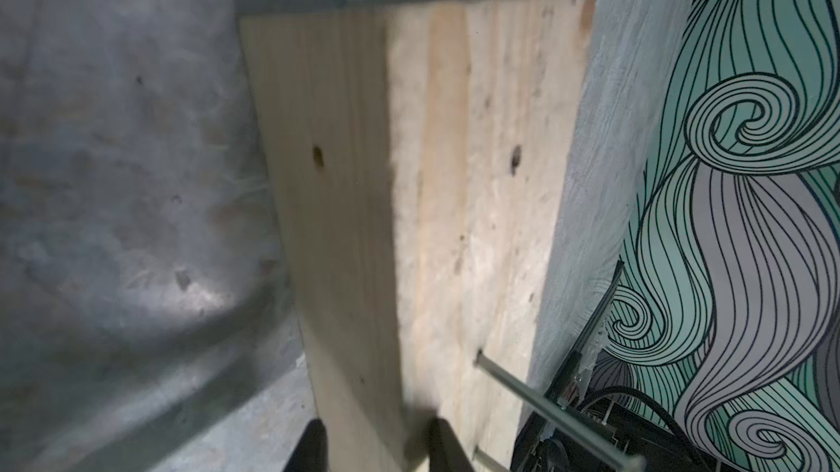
Going by the hand-eye camera, the hand must shift toward the wooden block at (417, 104) up.
In camera coordinates, the wooden block at (417, 104) has a depth of 55mm.
The horizontal offset in the image from the tool tip to the wooden block at (417, 104) is 6mm right.
